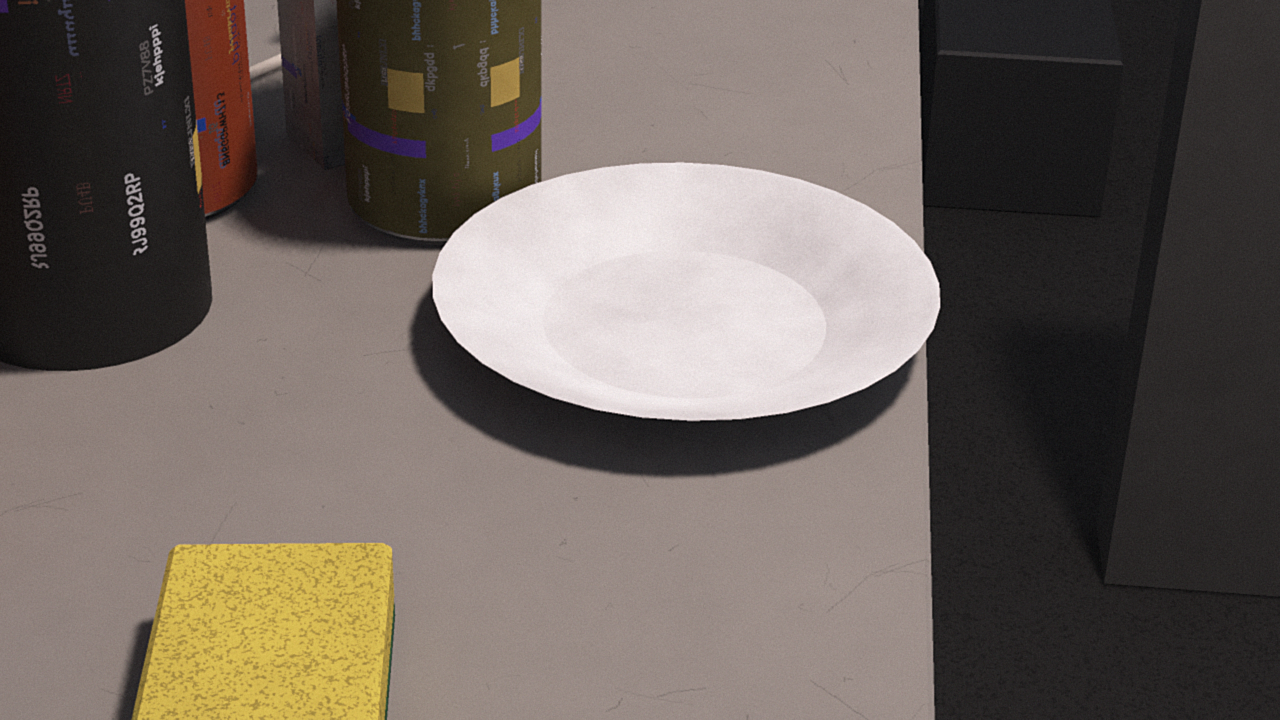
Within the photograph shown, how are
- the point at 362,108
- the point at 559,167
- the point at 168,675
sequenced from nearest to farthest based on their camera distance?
the point at 168,675 < the point at 362,108 < the point at 559,167

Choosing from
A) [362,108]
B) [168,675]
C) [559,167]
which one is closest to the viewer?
[168,675]

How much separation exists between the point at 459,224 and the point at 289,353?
0.092 meters

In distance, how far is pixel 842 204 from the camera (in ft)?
2.684

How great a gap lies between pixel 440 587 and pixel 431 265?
0.190 metres

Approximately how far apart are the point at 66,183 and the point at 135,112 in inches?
1.24

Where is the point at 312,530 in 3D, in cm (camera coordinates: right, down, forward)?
(-9.9, 5.2, 67.6)

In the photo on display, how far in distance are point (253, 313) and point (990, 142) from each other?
2098mm

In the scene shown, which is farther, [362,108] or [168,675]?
[362,108]

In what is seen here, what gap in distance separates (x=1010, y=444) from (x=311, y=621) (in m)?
1.860

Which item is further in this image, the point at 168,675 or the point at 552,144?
the point at 552,144

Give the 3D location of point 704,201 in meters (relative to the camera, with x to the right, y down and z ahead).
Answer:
(0.024, -0.059, 0.830)

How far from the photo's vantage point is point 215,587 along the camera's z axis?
2.001 feet

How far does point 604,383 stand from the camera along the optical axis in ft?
2.432

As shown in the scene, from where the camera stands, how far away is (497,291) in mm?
776

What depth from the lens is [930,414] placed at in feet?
8.003

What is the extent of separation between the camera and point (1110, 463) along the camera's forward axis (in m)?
2.199

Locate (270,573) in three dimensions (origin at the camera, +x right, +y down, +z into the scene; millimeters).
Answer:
(-102, 59, 616)

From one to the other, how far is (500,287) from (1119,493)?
4.753 ft

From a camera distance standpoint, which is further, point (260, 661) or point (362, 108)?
point (362, 108)

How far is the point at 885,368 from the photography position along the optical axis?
722mm

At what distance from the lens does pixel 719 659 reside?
2.065ft

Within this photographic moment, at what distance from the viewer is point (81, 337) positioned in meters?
0.742
